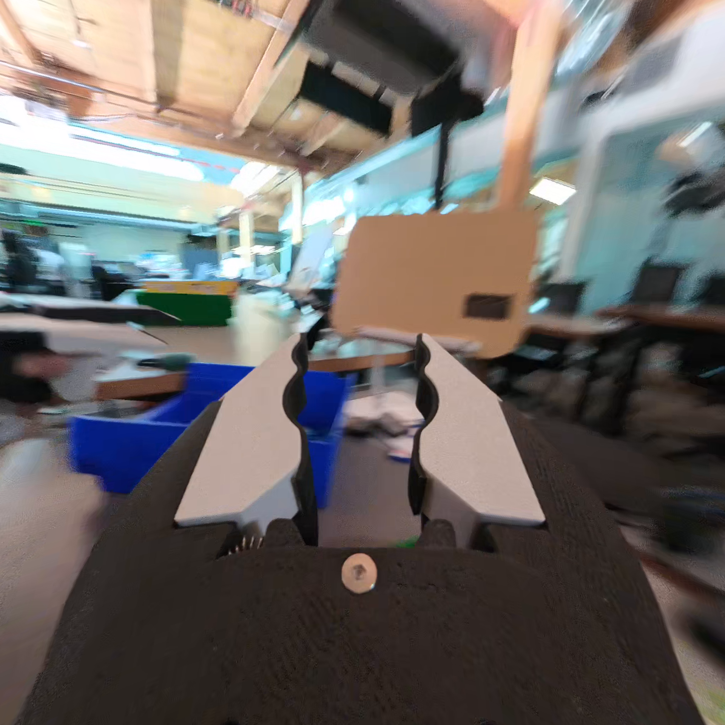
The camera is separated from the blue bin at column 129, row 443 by 0.3 meters.
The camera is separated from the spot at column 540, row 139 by 3.5 meters.
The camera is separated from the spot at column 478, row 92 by 1.6 meters.
